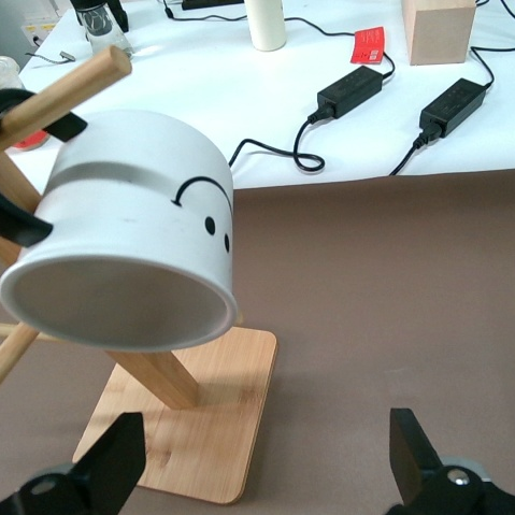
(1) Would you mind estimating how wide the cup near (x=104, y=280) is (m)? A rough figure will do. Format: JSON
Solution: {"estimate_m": 0.09}
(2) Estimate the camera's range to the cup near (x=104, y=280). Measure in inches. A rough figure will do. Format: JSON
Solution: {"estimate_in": 8}
